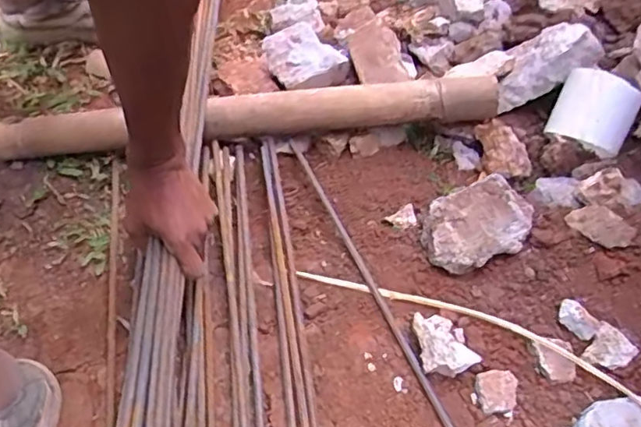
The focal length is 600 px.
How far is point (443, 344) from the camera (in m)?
0.546
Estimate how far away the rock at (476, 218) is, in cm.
62.6
